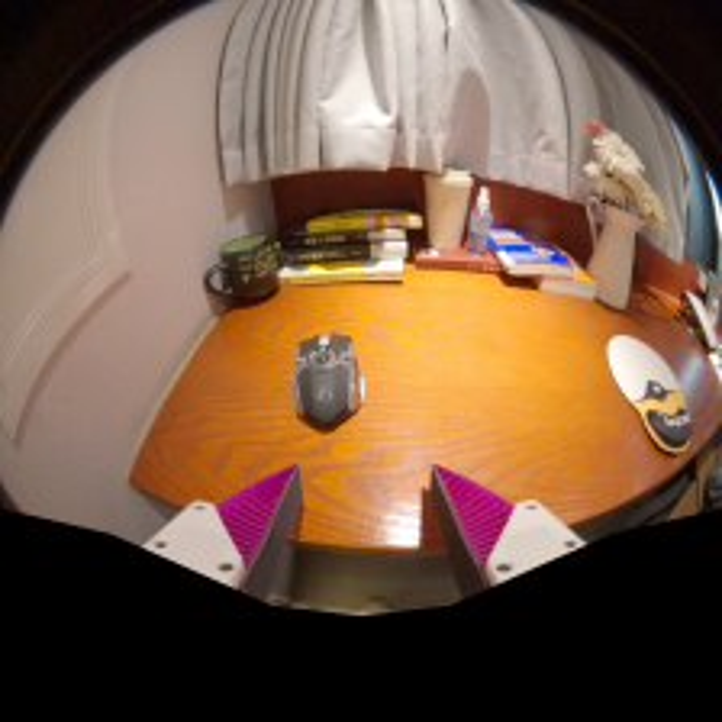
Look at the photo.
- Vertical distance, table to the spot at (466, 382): 0.0 centimeters
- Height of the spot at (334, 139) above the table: 24.3 centimeters
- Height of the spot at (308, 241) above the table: 6.3 centimeters
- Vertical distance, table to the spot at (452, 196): 13.7 centimeters
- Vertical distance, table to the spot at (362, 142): 23.4 centimeters
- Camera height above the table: 22.2 centimeters
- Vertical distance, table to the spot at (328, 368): 3.6 centimeters
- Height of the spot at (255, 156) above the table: 24.1 centimeters
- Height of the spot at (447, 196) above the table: 13.6 centimeters
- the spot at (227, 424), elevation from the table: 0.0 centimeters
